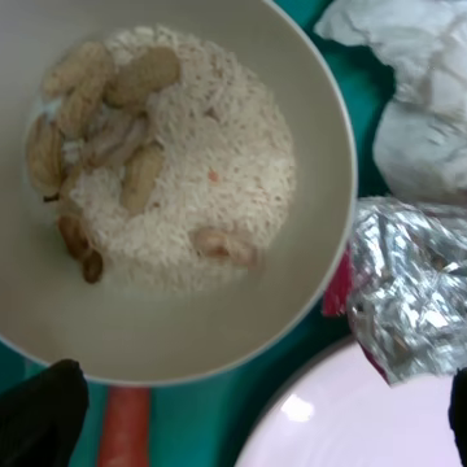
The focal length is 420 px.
1. The white bowl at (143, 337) sideways from the fingers: how far? Tell me briefly.
43 millimeters left, approximately.
2. Left of the end effector or right of it, where's the teal tray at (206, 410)? Tell me briefly.
Left, as far as I can tell.
3. How far is the teal tray beyond where the jaws currently end, along the gripper axis? Tell me briefly.
61 millimeters ahead.
